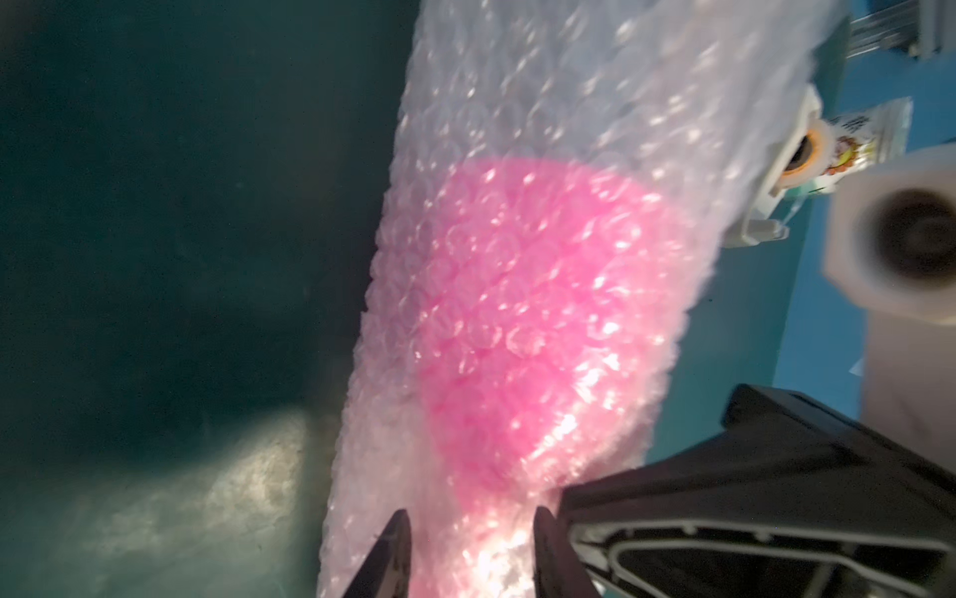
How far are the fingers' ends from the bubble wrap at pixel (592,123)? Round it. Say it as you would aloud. nine centimetres
